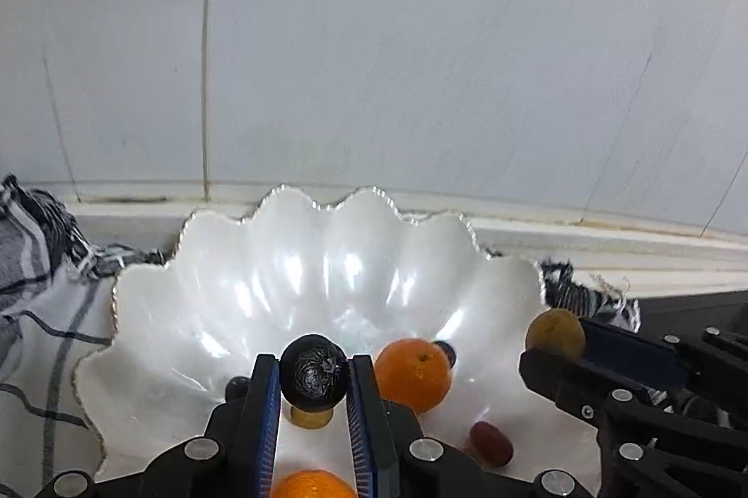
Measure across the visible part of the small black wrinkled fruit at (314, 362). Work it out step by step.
Real span ≈ 2.3 cm
Endpoints: (314, 334), (314, 412)
Span in pixels = 412 - 334 = 78 px
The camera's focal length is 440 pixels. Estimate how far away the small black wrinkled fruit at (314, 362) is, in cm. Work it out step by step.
Distance = focal length · real span / span in pixels = 440 · 2.3 / 78 = 13.0 cm
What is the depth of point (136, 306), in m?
0.215
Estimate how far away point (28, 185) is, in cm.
28.8
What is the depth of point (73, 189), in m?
0.297
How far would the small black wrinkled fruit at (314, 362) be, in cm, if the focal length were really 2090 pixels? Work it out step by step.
Distance = focal length · real span / span in pixels = 2090 · 2.3 / 78 = 61.6 cm
